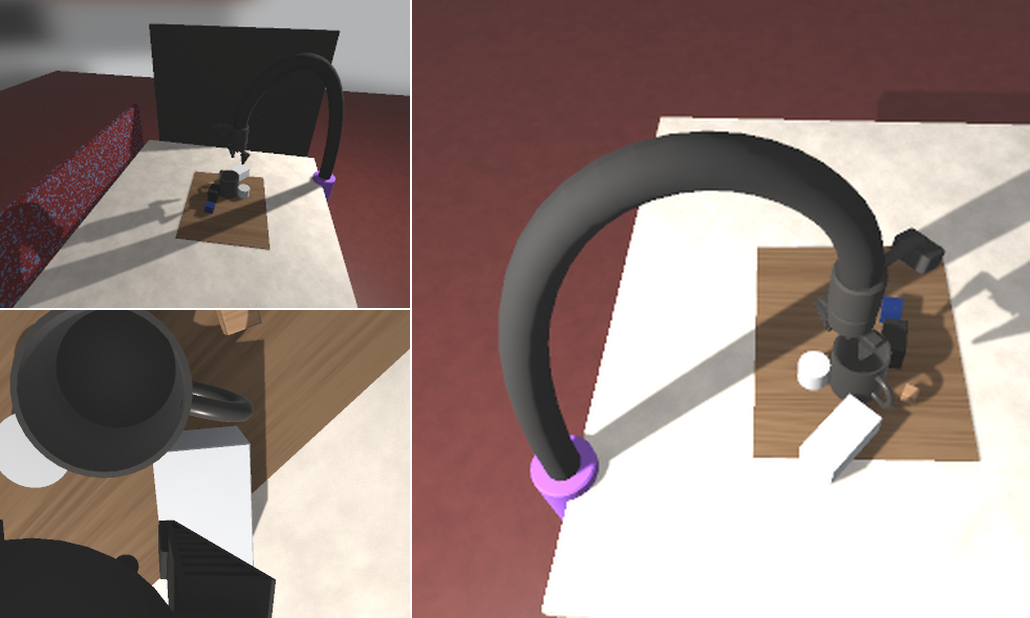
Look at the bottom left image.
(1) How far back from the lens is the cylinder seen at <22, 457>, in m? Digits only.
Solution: 0.234
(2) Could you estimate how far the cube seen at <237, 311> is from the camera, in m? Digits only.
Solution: 0.237
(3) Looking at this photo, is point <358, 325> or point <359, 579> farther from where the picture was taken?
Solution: point <359, 579>
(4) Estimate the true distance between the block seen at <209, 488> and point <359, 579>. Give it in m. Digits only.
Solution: 0.156
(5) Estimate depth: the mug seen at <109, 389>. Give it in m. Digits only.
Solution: 0.258
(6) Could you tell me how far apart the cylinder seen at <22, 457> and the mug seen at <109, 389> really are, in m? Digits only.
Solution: 0.066
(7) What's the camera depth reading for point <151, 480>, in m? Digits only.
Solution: 0.285
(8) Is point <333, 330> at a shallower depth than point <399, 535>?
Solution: Yes.
